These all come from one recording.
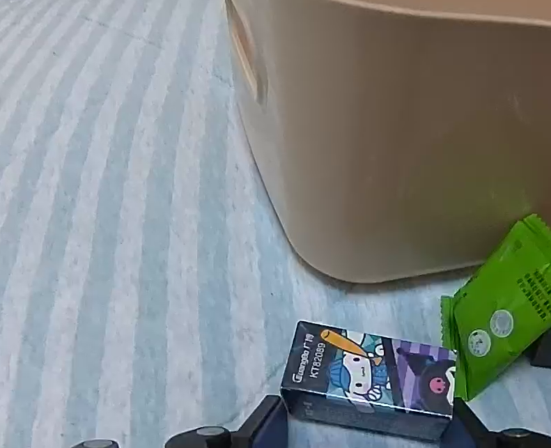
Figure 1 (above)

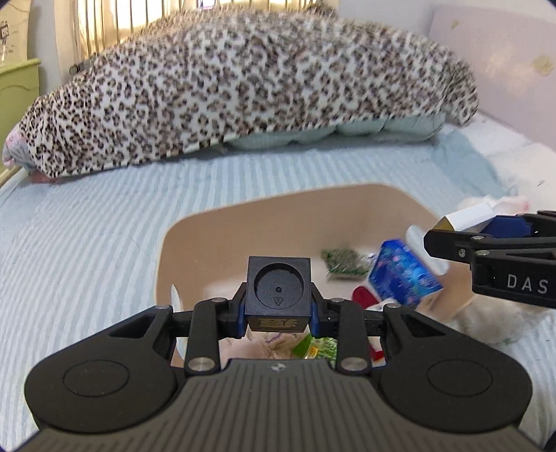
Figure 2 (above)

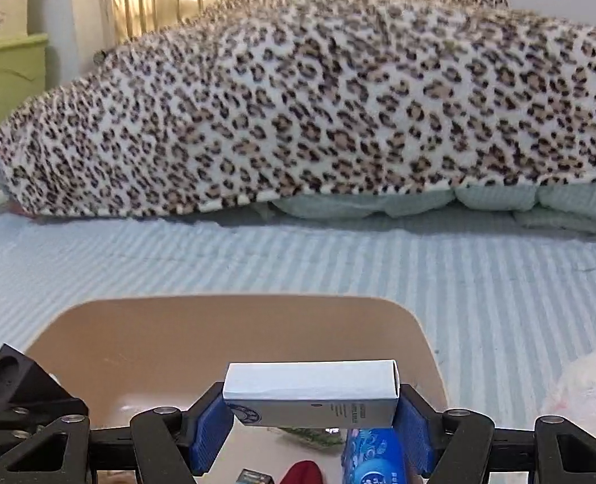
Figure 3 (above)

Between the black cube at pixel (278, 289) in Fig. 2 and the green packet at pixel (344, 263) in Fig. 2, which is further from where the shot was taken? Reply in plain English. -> Looks like the green packet.
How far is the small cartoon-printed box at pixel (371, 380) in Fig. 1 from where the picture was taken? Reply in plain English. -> Roughly 13.4 cm from the viewpoint.
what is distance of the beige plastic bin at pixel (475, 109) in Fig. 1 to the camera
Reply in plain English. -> Estimated at 13.0 cm.
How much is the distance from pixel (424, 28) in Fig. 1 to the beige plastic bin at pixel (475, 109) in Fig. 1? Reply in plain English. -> Roughly 3.1 cm in a straight line.
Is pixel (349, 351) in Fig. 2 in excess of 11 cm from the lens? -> no
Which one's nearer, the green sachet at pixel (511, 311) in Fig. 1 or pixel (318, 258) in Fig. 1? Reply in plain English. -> I'd say the green sachet at pixel (511, 311) in Fig. 1.
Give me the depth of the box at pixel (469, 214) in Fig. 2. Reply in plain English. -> It's roughly 14.1 cm from the lens.
